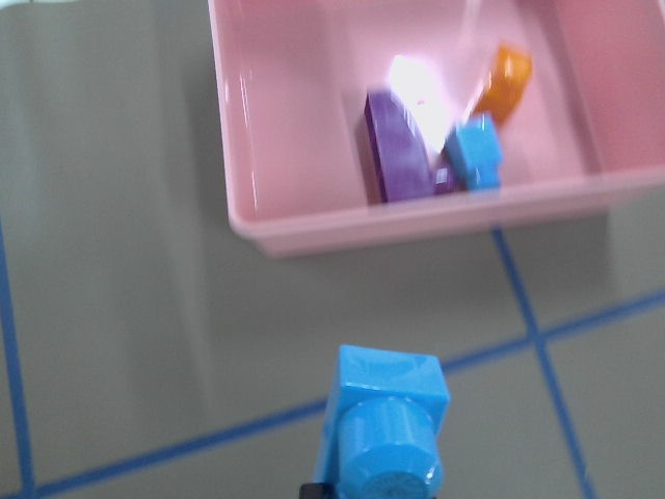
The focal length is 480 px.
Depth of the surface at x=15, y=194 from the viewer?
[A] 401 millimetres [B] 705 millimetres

[A]

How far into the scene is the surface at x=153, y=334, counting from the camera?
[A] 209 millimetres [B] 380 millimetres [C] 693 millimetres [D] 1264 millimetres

[B]

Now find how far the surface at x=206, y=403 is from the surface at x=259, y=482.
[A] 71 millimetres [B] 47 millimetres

[A]

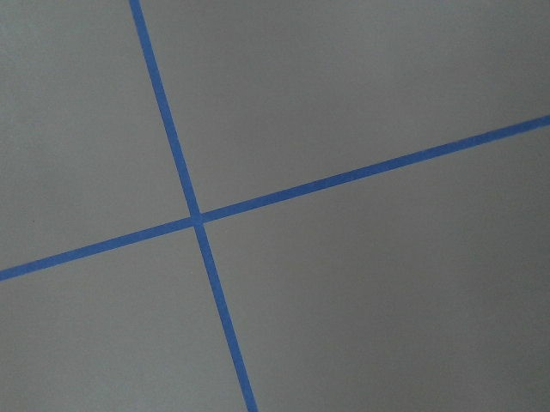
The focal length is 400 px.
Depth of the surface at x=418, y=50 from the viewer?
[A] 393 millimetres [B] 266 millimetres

[A]

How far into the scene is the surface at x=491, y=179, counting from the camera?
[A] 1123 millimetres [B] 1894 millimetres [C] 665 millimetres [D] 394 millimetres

[D]

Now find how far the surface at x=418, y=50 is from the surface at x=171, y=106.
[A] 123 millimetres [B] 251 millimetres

[B]

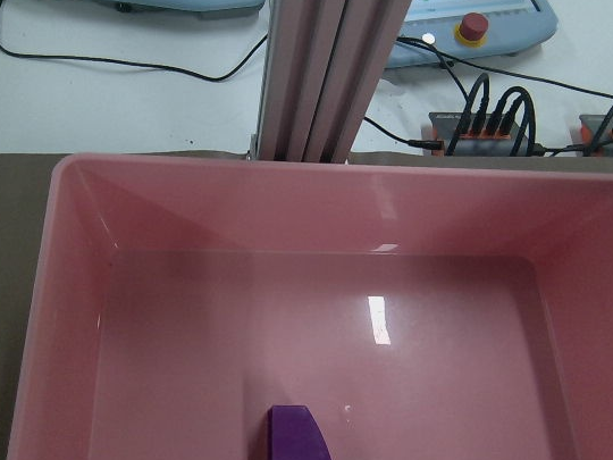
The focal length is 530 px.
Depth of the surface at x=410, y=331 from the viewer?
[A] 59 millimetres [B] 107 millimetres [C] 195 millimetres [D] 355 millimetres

[D]

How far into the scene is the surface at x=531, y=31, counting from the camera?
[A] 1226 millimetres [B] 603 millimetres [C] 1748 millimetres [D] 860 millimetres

[B]

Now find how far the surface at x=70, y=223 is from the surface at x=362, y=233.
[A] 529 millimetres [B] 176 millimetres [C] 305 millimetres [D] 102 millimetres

[B]

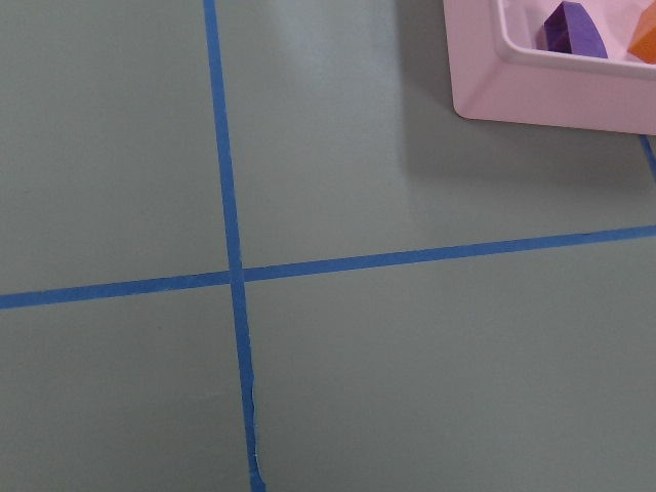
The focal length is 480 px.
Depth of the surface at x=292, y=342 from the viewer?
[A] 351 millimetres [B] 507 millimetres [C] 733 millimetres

[A]

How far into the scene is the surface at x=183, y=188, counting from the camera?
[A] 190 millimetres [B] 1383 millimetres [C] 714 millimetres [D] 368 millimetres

[D]

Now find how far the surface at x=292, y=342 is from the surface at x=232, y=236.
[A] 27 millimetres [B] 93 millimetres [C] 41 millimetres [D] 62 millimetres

[B]

